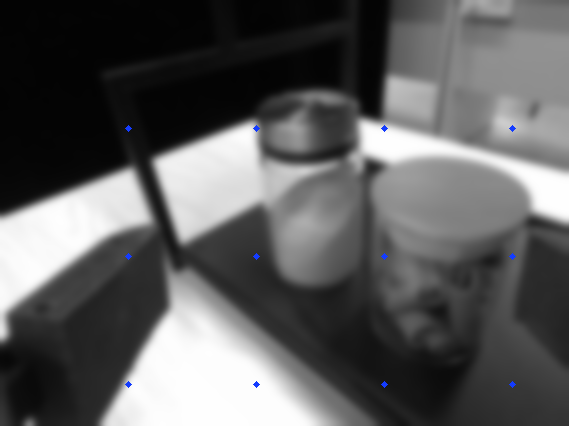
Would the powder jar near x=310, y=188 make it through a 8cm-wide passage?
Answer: yes
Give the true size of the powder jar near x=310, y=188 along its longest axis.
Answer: 11.1cm.
